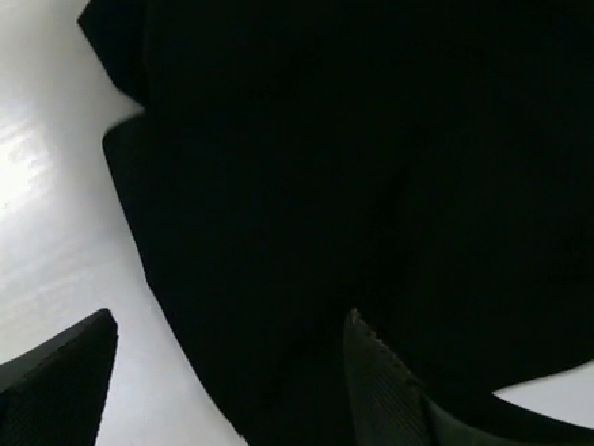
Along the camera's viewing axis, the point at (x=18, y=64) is 20.9 centimetres out.
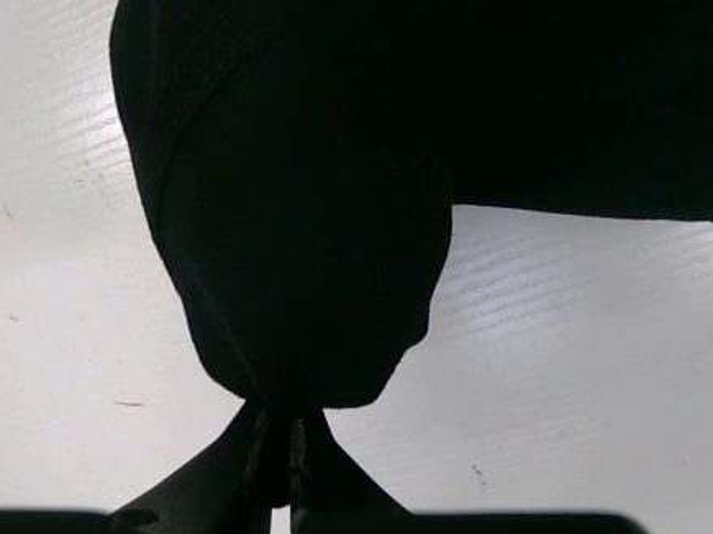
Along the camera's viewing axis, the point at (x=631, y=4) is 18.5 centimetres out.
